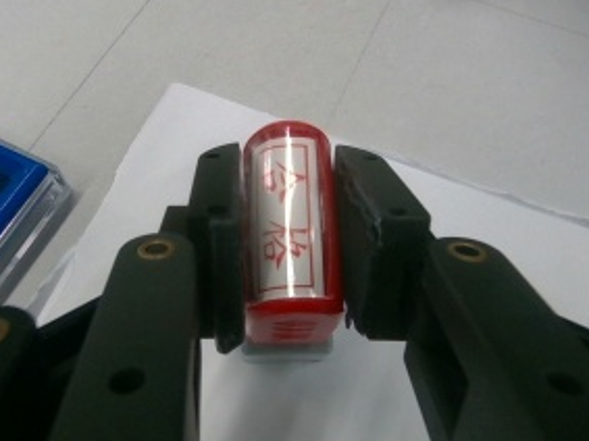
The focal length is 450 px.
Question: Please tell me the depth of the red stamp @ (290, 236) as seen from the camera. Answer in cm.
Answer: 10 centimeters

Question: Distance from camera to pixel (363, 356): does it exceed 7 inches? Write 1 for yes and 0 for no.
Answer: 0

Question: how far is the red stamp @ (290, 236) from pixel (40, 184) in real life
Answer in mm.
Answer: 85 millimeters

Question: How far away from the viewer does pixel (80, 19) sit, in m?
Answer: 0.18 meters

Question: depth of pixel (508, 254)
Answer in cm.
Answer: 15 centimeters

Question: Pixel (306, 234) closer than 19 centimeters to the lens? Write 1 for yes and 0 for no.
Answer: 1

